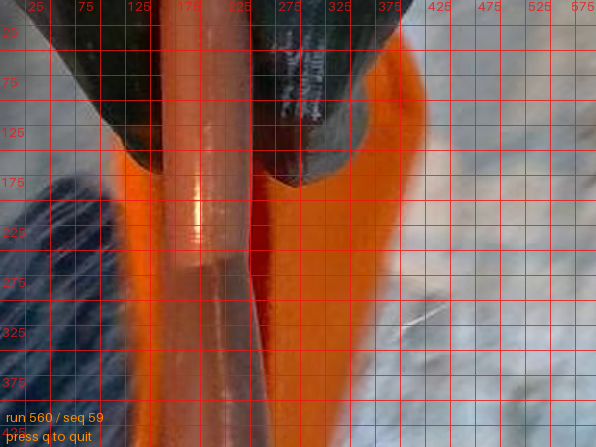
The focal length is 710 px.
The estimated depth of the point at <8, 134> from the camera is 79.5 cm.
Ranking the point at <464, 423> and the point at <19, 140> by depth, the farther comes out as the point at <464, 423>.
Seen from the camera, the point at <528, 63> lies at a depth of 79.1 cm.
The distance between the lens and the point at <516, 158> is 85.3 cm.
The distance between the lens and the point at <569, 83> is 80.8 cm.
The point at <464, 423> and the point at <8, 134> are 77.3 cm apart.
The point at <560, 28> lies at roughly 77.5 cm from the camera.
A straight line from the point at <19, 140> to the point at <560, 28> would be 62.5 cm long.
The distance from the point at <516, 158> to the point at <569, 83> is 10.8 cm.
